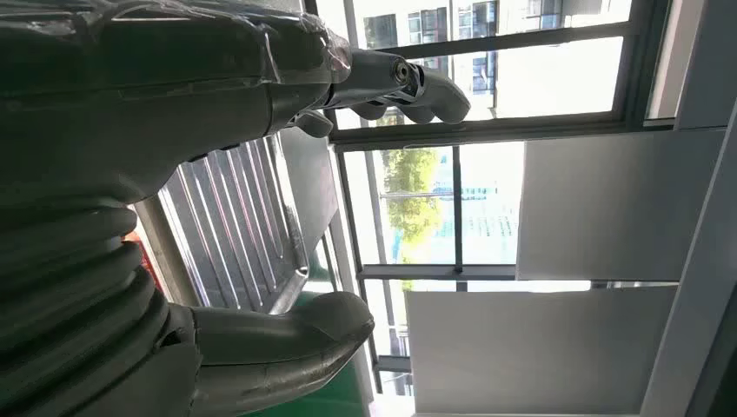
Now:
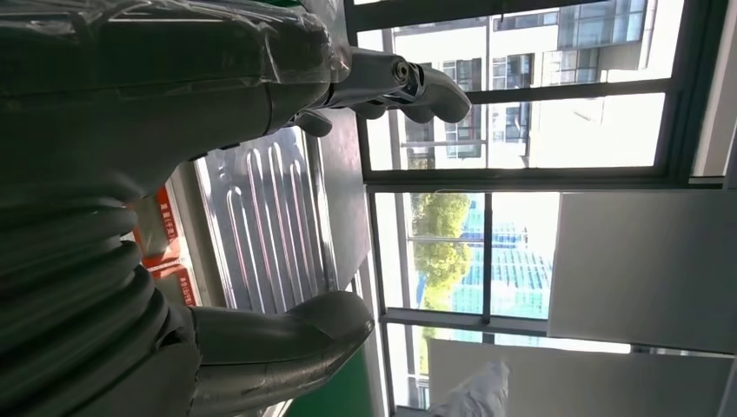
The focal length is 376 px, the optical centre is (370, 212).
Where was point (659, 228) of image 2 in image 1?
[617, 171]
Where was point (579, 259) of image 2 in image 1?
[544, 205]
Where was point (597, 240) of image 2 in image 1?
[561, 186]
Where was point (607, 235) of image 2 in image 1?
[570, 181]
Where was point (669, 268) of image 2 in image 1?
[626, 208]
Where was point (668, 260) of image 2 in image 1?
[625, 201]
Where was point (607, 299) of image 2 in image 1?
[570, 241]
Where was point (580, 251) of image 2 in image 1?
[546, 198]
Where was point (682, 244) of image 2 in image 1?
[638, 185]
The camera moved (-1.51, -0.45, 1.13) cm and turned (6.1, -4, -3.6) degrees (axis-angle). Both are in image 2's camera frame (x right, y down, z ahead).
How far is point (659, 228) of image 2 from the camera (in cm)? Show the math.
In image 1: (617, 171)
Lens distortion: small
With the camera's turn undone = (617, 171) rotated by (-6.1, 4, 3.6) degrees = (656, 227)
Disparity in x = 656 - 659 = -3 px, too small to triangulate
Depth by eye ≈ 238.9 cm
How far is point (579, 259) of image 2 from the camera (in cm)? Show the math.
In image 1: (544, 205)
Lens distortion: small
With the camera's turn undone = (544, 205) rotated by (-6.1, 4, 3.6) degrees = (577, 258)
Disparity in x = 577 - 579 = -2 px, too small to triangulate
Depth by eye ≈ 261.2 cm
